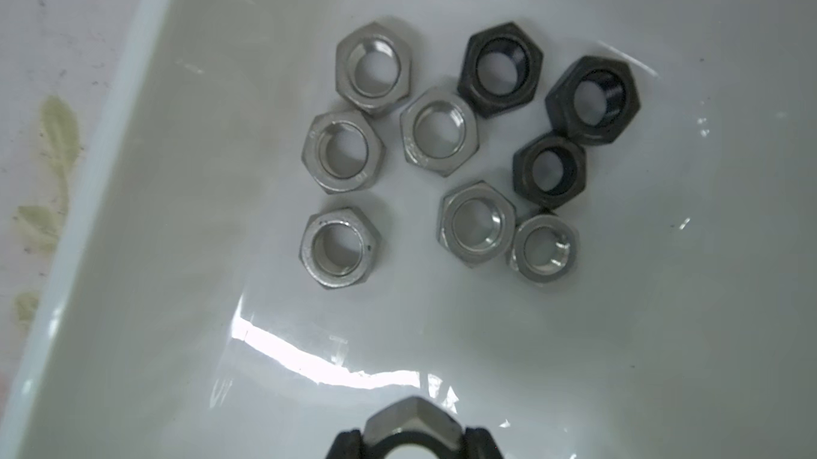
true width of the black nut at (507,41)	0.9 inches.
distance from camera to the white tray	5.9 inches.
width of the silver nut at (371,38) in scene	1.0 inches.
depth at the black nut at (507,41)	5.0 inches.
